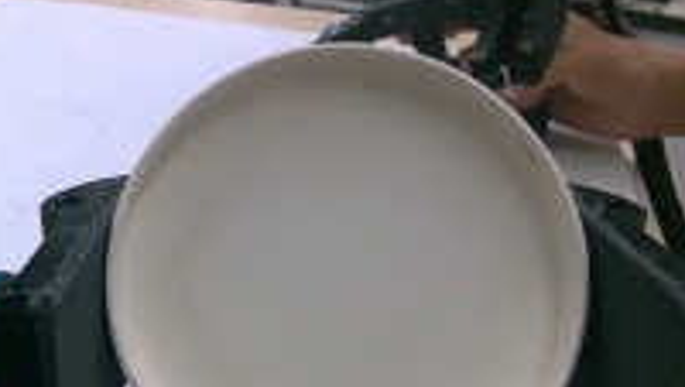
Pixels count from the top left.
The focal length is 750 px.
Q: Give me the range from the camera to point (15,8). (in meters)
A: 0.60 meters.
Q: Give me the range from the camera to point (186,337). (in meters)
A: 0.09 meters.
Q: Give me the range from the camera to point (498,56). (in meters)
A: 0.39 meters.
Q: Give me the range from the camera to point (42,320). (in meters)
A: 0.07 meters.
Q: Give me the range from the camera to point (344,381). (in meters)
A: 0.09 meters.
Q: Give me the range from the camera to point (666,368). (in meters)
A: 0.08 meters.
